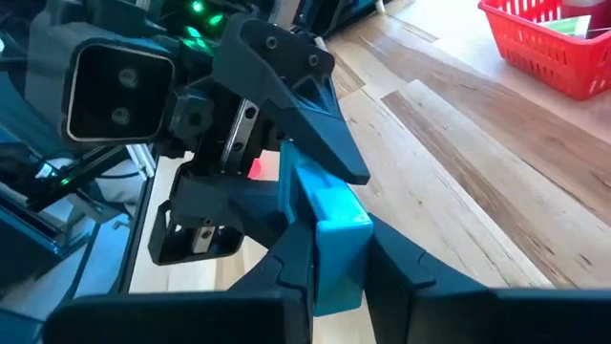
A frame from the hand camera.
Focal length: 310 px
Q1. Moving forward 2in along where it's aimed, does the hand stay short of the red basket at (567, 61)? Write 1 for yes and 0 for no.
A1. 1

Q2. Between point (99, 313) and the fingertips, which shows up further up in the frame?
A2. the fingertips

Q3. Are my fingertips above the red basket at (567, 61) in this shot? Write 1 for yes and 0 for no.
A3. 0

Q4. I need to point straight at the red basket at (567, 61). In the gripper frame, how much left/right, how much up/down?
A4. right: 16.2cm, then up: 5.2cm

